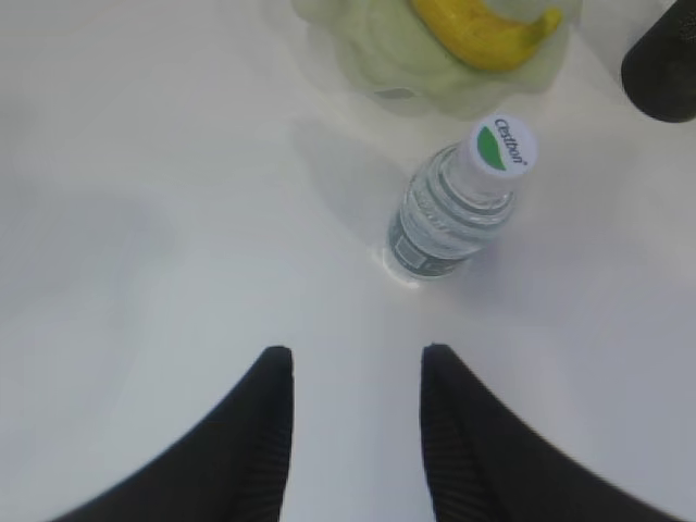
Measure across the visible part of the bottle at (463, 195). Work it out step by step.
Real span ~ 5.7 cm
Edge pixels: (432, 158), (496, 235)
Span in pixels = sqrt((496 - 432)**2 + (235 - 158)**2) = 100 px
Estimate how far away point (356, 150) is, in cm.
42.3
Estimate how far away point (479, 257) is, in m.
0.408
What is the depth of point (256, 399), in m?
0.093
